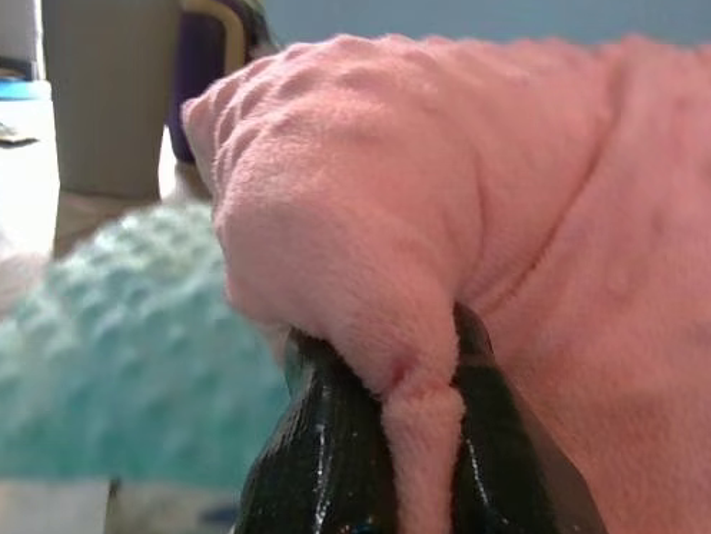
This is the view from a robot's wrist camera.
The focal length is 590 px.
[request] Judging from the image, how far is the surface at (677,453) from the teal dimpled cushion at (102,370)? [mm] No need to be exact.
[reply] 176 millimetres
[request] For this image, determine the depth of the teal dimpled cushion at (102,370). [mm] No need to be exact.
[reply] 198 millimetres
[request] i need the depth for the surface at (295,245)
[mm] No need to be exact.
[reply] 76 millimetres
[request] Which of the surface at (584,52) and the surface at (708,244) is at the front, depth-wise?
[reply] the surface at (708,244)
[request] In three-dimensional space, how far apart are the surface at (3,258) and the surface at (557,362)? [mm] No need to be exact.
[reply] 1103 millimetres
